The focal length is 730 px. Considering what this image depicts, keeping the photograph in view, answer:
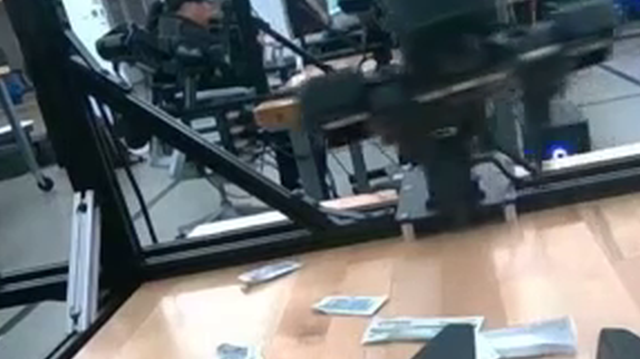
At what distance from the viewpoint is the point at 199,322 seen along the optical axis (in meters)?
0.66

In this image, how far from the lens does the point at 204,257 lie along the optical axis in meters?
0.77

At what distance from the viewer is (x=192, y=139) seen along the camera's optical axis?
73.6cm

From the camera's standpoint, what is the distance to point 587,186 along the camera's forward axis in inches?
27.77

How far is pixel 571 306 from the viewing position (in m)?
0.50

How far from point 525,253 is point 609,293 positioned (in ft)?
0.40

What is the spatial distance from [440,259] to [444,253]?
13 mm

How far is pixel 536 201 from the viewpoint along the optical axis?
0.72m

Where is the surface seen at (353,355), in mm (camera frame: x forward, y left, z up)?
(520, -24, -127)

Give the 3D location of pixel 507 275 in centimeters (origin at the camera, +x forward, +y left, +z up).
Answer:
(58.9, -15.7, -8.0)

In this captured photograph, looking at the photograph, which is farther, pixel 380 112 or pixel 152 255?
pixel 152 255

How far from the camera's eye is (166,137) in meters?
0.73

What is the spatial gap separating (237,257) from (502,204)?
27.5cm

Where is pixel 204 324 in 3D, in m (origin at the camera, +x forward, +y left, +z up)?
(0.650, 0.098, -0.127)

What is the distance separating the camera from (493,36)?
0.39 m

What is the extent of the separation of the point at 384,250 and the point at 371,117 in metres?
0.32

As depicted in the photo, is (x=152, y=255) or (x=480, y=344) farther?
(x=152, y=255)

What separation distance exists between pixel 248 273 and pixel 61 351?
17.8cm

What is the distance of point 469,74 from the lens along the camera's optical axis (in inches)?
15.69

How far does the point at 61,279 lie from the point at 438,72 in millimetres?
490
